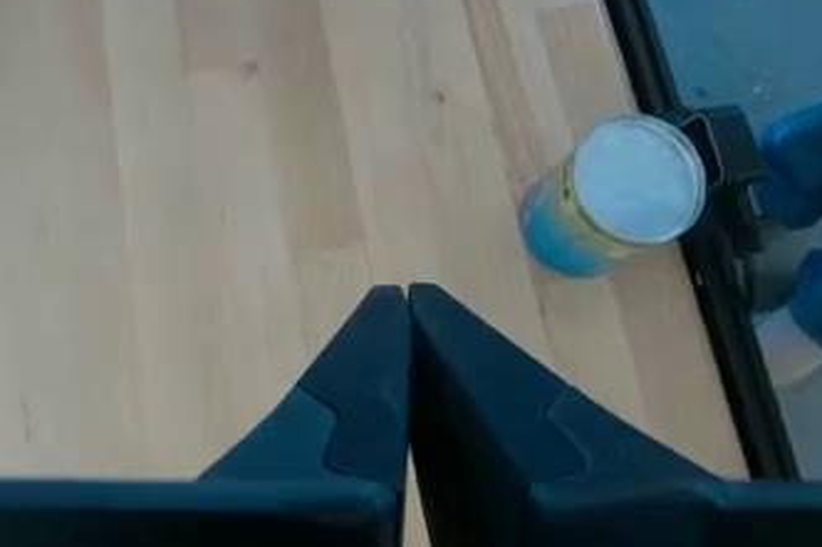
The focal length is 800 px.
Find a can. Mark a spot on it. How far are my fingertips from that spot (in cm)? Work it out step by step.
Where the fingertips would meet: at (397, 325), depth ≈ 11.0 cm
Can: at (617, 201), depth ≈ 39.3 cm
Ahead = object depth - fingertip depth = 39.3 - 11.0 = 28.3 cm
Right of the fingertips ≈ 13.4 cm
Down from the fingertips ≈ -1.1 cm
Straight-line distance = sqrt(ahead^2 + right^2 + down^2) = sqrt(28.3^2 + 13.4^2 + (-1.1)^2) = 31.3 cm
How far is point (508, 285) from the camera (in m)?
0.478
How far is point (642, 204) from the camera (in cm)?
39.3
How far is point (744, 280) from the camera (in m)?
0.478
